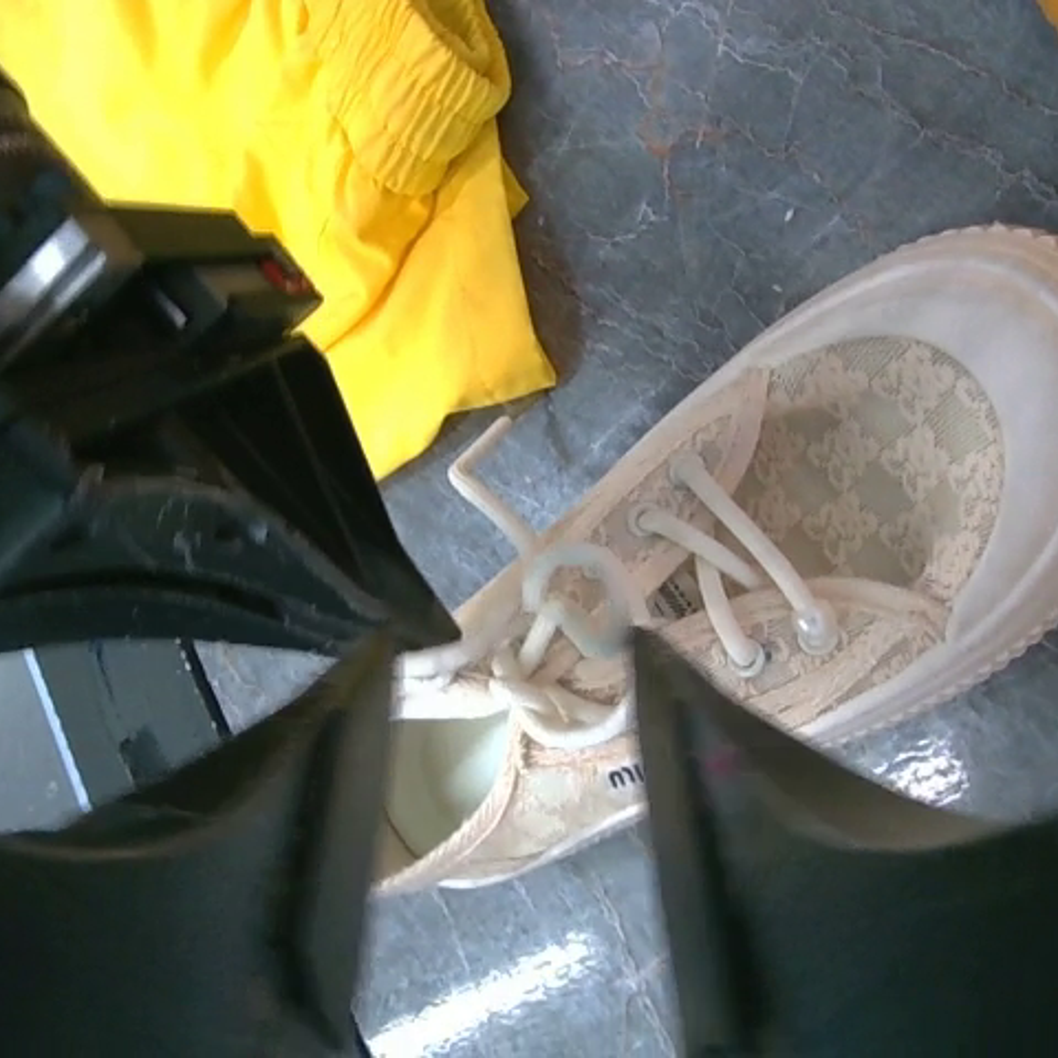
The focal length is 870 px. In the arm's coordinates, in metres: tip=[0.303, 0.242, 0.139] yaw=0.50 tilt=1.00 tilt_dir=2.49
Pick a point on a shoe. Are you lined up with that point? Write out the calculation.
Shoe: pixel (898, 486)
Where the gripper would land, going straight down: (667, 619)
Gap right in the picture ~ 0.049 m
Gap up in the picture ~ 0.030 m
Picture right, in the arm's axes = (cos(yaw), sin(yaw)) = (cos(0.50), sin(0.50)) = (0.878, 0.479)
Picture up, in the arm's axes = (-sin(yaw), cos(yaw)) = (-0.479, 0.878)
Move = gap right * picture right + gap up * picture up = 0.049 * (0.878, 0.479) + 0.030 * (-0.479, 0.878) = (0.029, 0.050) m
Target = tip + move = (0.303, 0.242) + (0.029, 0.050) = (0.332, 0.292) m
Distance to move = sqrt(0.029**2 + 0.050**2) = 0.058 m
Lined up (within 0.02 m)? 0.058 >= 0.02, so no
